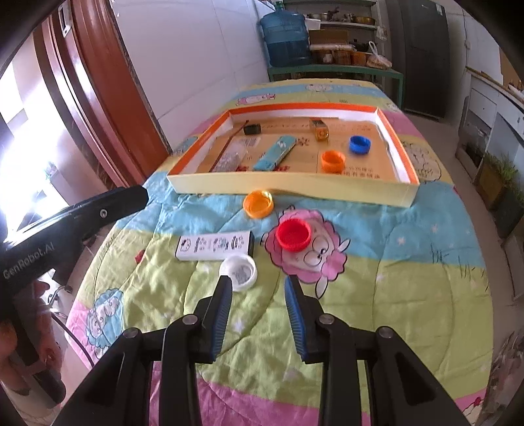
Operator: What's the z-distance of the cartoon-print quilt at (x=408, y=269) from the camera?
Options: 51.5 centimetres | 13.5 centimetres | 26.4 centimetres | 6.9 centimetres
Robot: 13.5 centimetres
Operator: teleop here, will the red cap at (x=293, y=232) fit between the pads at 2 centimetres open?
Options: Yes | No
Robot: No
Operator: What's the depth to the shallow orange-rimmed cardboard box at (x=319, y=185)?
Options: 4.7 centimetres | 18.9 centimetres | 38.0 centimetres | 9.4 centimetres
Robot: 18.9 centimetres
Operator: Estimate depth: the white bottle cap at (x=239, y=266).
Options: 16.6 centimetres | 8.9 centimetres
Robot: 16.6 centimetres
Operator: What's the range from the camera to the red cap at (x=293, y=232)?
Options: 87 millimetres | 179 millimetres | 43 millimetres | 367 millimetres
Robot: 179 millimetres
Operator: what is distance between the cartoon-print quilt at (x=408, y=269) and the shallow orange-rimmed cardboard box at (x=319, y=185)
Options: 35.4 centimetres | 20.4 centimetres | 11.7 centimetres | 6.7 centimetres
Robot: 11.7 centimetres
